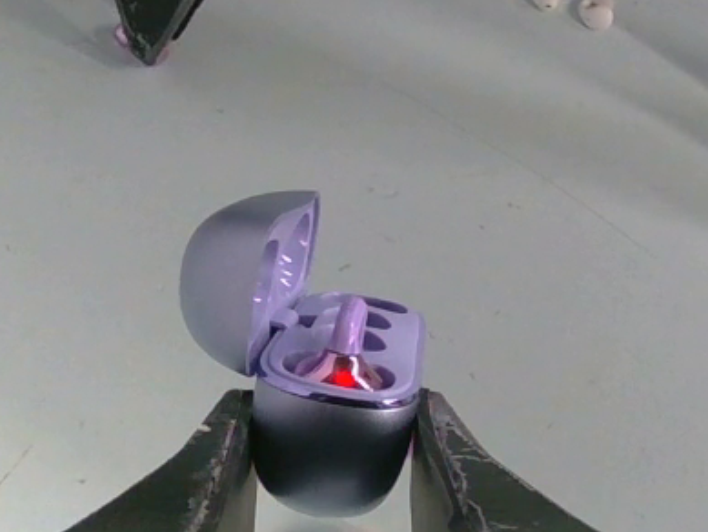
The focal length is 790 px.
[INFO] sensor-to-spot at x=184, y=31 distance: 436 millimeters
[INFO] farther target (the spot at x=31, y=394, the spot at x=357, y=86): The spot at x=357, y=86
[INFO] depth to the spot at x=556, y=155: 472 millimeters
